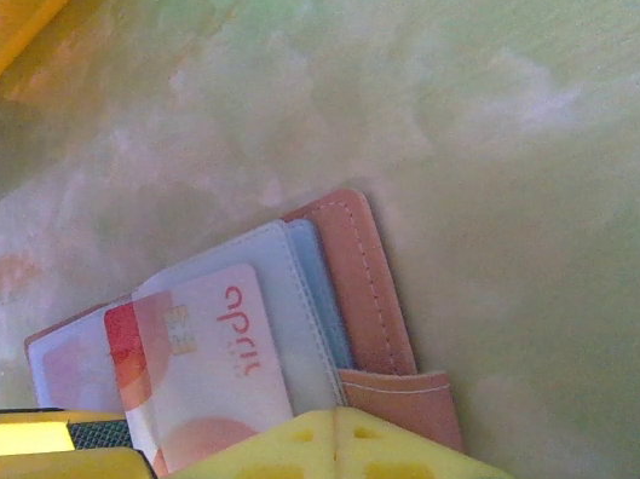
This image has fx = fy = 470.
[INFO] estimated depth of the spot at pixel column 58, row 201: 18.1 cm
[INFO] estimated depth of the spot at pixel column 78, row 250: 17.3 cm
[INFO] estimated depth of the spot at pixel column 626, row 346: 7.2 cm
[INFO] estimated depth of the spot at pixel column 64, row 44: 17.7 cm
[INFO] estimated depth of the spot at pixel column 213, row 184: 12.9 cm
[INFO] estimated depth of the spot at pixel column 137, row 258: 15.0 cm
